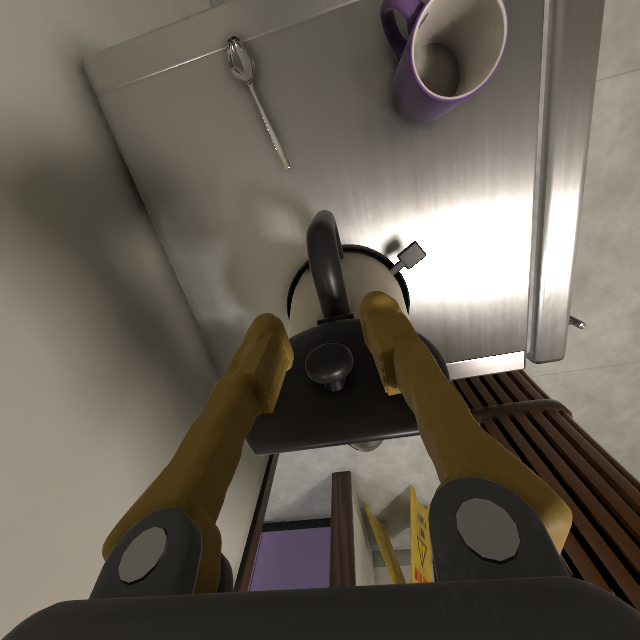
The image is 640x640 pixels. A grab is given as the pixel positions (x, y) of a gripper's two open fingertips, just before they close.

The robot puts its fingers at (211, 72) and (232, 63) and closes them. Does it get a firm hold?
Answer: No

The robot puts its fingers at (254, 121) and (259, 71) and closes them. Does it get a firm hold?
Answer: No

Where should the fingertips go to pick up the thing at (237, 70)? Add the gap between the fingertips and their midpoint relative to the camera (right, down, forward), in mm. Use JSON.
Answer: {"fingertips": [[247, 103], [267, 92]], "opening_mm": 27, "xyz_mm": [-75, -264, 336]}

